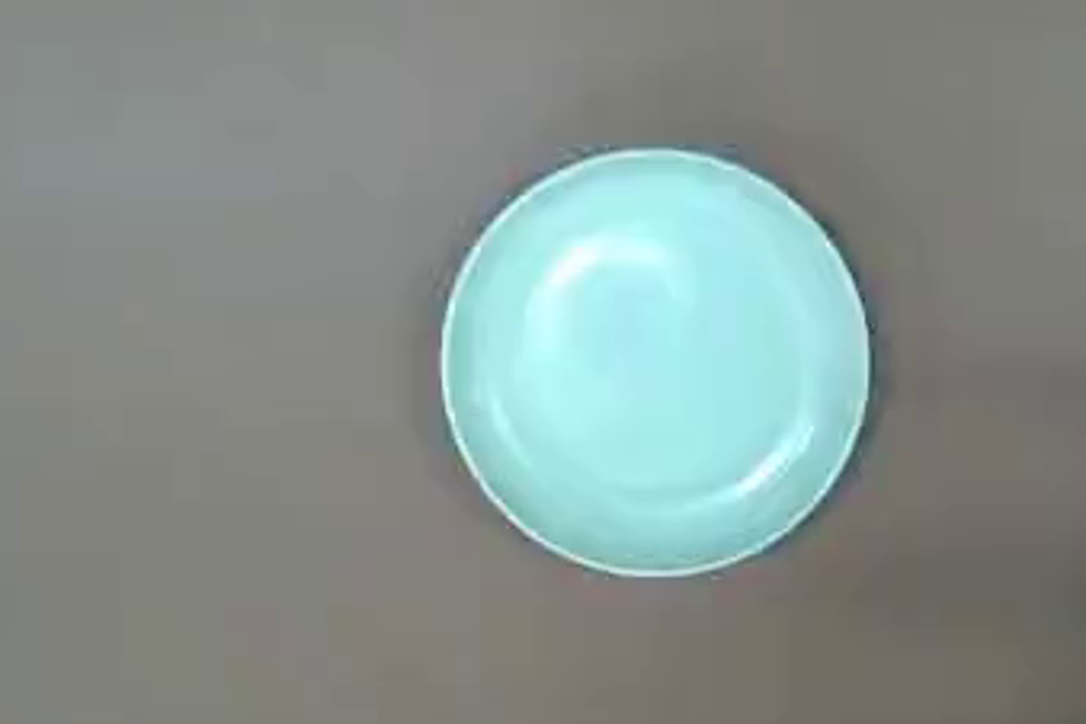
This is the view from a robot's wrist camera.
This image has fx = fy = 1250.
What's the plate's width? 20.2 centimeters
